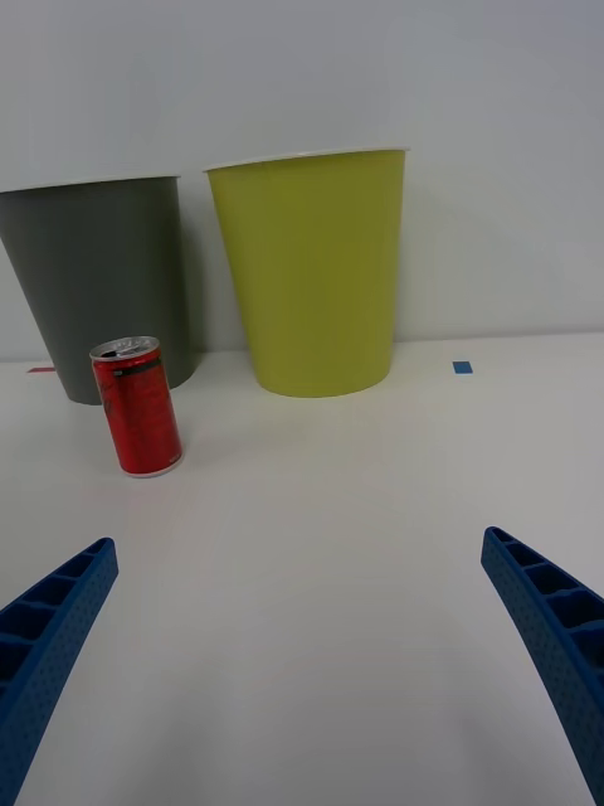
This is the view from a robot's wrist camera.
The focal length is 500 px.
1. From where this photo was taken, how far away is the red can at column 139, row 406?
14.7 in.
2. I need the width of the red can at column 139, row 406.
Something like 2.0 in.
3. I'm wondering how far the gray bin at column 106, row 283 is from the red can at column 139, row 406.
My estimate is 7.4 in.
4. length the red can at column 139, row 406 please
4.3 in, roughly.
